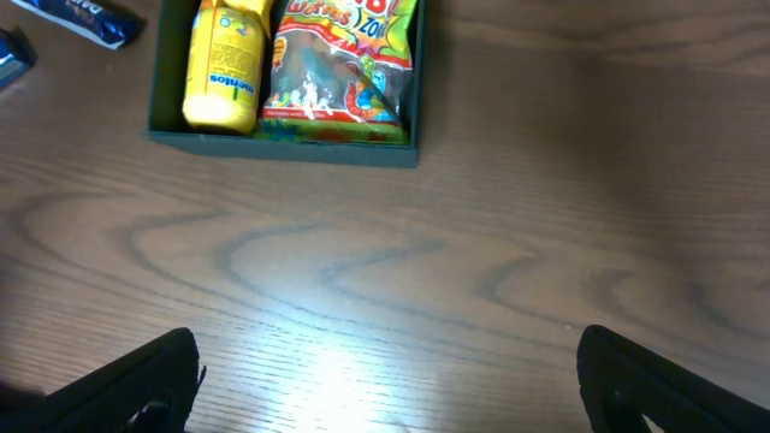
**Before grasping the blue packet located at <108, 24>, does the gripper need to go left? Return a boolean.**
true

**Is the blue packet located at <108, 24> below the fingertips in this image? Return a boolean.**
False.

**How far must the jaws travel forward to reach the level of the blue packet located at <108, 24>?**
Looks like 310 millimetres.

